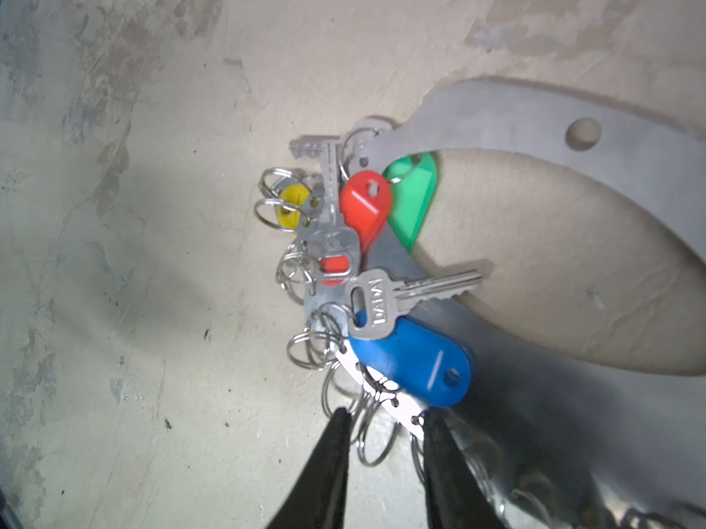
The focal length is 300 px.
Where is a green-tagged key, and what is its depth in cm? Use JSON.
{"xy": [412, 173], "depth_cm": 11.7}
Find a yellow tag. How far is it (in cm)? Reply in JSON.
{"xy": [294, 193], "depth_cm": 14.2}
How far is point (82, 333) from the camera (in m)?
0.235
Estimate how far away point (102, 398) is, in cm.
21.9
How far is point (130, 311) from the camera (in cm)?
20.7
